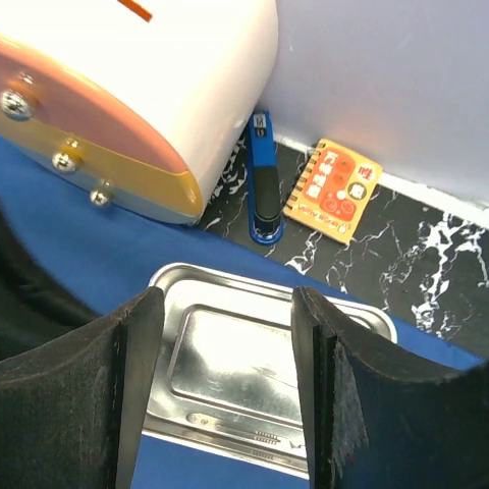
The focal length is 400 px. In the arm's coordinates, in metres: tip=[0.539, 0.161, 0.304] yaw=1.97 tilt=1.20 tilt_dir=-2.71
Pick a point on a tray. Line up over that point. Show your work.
Tray: at (223, 394)
Going straight down, the gripper lands at: (247, 347)
Gap right in the image ≈ -0.024 m
Gap up in the image ≈ -0.045 m
Image right, in the arm's axes = (cos(yaw), sin(yaw)) = (cos(1.97), sin(1.97)) = (-0.389, 0.921)
Image up, in the arm's axes = (-sin(yaw), cos(yaw)) = (-0.921, -0.389)
Move = gap right × image right + gap up × image up = -0.024 × (-0.389, 0.921) + (-0.045) × (-0.921, -0.389) = (0.051, -0.005) m
Goal = tip + move = (0.539, 0.161) + (0.051, -0.005) = (0.590, 0.156) m
Length of the move = √(0.051² + (-0.005)²) = 0.051 m
Already lined up (within 0.02 m)? 0.051 ≥ 0.02, so no
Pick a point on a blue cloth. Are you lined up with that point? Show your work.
Blue cloth: at (103, 254)
Going straight down, the gripper lands at: (247, 347)
Gap right in the image ≈ -0.158 m
Gap up in the image ≈ 0.100 m
Image right, in the arm's axes = (cos(yaw), sin(yaw)) = (cos(1.97), sin(1.97)) = (-0.389, 0.921)
Image up, in the arm's axes = (-sin(yaw), cos(yaw)) = (-0.921, -0.389)
Move = gap right × image right + gap up × image up = -0.158 × (-0.389, 0.921) + 0.100 × (-0.921, -0.389) = (-0.031, -0.184) m
Goal = tip + move = (0.539, 0.161) + (-0.031, -0.184) = (0.508, -0.023) m
Length of the move = √((-0.031)² + (-0.184)²) = 0.187 m
Lined up (within 0.02 m)? 0.187 ≥ 0.02, so no
